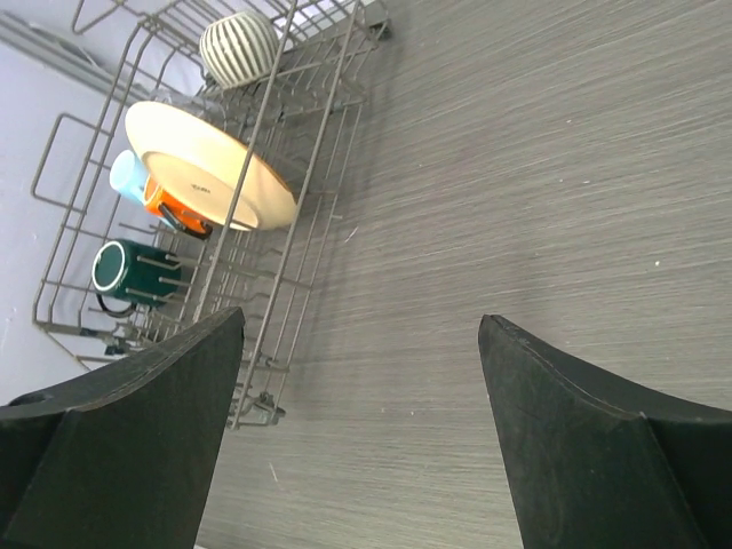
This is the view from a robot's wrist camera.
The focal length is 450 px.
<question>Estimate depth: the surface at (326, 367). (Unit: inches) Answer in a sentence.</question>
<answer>The camera is separated from the surface at (326, 367) by 19.9 inches.</answer>
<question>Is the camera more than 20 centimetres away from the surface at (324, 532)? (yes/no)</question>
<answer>Yes</answer>
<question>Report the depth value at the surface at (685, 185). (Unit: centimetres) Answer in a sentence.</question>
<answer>Measured from the camera, the surface at (685, 185) is 34.4 centimetres away.</answer>
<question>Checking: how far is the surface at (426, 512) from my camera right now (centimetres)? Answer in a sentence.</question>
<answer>In this image, the depth of the surface at (426, 512) is roughly 40.5 centimetres.</answer>
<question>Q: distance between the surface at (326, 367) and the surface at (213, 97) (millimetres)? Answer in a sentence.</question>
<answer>The vector from the surface at (326, 367) to the surface at (213, 97) has a length of 459 millimetres.</answer>
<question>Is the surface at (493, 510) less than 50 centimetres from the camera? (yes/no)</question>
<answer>Yes</answer>
